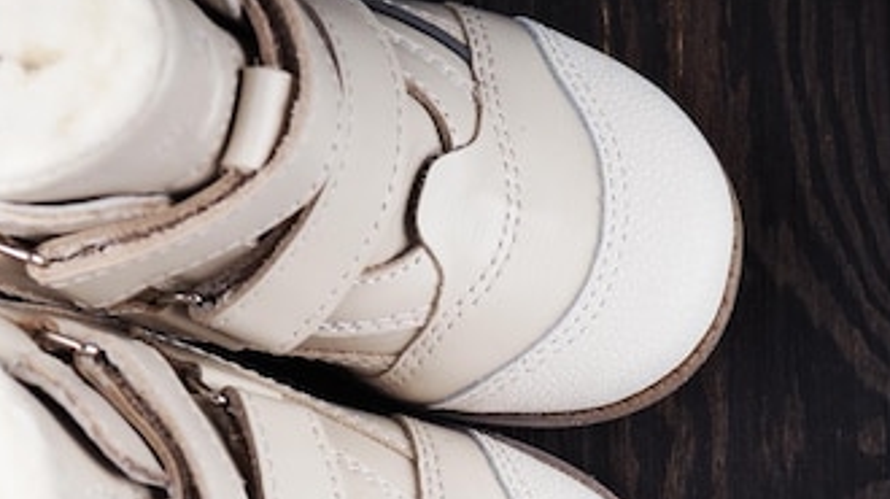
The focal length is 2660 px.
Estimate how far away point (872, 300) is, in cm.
60.4
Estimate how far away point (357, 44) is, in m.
0.502
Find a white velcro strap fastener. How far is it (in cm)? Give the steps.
Location: (343, 190)
Endpoints: (287, 351), (370, 12)
Size in the image = sqrt((370 - 287)^2 + (351 - 12)^2) = 349 px
Real size ≈ 6.6 cm
Depth = focal length * real size / size in the image = 2660 * 6.6 / 349 = 50.3 cm
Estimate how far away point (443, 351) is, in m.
0.548
